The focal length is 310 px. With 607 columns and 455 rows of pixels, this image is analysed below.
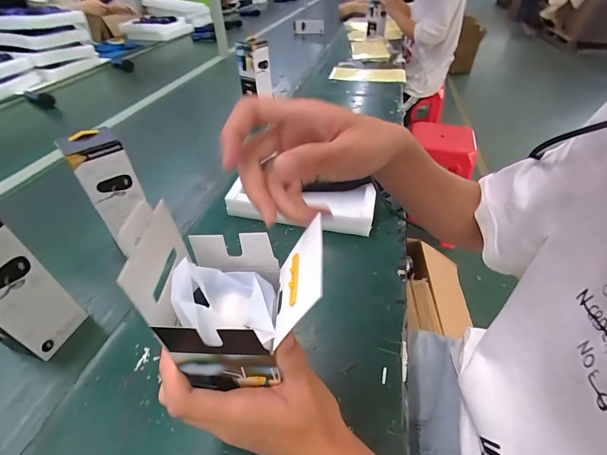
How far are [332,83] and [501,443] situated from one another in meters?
1.275

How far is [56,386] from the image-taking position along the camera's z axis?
395mm

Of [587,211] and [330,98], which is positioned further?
[330,98]

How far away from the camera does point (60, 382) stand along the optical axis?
1.309ft

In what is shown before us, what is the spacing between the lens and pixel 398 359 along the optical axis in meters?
0.400

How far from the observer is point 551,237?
11.67 inches

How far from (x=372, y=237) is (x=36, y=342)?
525mm

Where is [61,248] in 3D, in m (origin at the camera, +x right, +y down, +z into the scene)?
(-0.571, 0.050, 0.727)

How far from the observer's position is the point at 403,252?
0.537 m

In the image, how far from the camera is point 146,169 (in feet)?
5.576

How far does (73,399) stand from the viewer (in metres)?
0.370

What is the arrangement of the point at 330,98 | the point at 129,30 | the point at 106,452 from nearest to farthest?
the point at 106,452 < the point at 330,98 < the point at 129,30

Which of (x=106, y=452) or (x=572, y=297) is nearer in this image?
(x=572, y=297)

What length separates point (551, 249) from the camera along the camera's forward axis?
0.986 ft

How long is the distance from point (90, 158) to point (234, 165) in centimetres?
35.6

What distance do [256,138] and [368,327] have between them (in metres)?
0.314

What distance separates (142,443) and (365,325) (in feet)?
0.987

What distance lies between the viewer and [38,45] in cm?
160.3

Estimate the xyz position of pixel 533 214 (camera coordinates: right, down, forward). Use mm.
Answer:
(228, -13, 304)

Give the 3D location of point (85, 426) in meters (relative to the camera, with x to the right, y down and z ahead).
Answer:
(-0.248, 0.227, 0.350)

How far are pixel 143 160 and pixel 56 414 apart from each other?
1.497m

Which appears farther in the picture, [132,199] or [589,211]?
[132,199]

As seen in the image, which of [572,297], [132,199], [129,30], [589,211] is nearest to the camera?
[589,211]
